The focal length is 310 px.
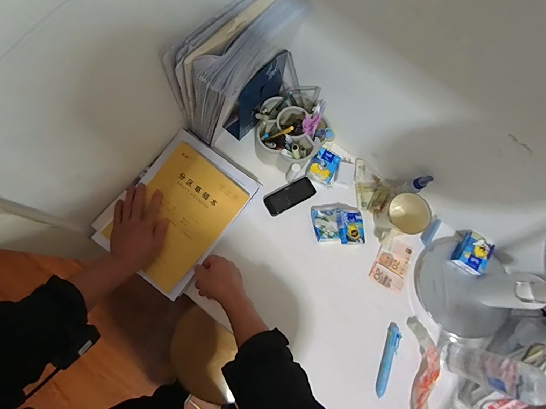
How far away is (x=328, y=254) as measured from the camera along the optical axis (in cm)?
69.4

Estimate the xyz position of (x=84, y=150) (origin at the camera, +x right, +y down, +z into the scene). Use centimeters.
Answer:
(-29.2, -8.4, 45.2)

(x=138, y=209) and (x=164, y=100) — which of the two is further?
(x=138, y=209)

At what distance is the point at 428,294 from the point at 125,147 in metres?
0.690

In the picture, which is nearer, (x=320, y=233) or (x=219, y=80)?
(x=219, y=80)

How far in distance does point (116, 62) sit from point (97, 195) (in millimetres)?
271

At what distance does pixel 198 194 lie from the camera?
25.27 inches

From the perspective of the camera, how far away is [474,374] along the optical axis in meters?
0.614

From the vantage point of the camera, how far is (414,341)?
66.9 centimetres

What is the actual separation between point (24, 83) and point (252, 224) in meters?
0.474

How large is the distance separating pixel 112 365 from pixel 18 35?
1.487 meters

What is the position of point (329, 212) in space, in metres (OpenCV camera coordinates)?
(0.121, 0.017, 0.701)

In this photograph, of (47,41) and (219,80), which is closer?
(47,41)

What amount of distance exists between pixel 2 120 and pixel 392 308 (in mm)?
733

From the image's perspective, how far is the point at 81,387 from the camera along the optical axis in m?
1.276

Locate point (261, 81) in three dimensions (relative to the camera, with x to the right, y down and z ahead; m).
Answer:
(-0.024, -0.240, 0.607)

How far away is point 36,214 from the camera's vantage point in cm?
43.1

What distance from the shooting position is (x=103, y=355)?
1.331 metres

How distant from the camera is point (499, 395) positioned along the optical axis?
606 millimetres

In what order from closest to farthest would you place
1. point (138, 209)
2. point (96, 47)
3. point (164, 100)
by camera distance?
point (96, 47), point (164, 100), point (138, 209)

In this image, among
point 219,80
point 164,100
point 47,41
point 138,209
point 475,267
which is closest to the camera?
point 47,41

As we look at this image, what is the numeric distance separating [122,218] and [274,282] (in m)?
0.341

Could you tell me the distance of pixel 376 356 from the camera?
668mm
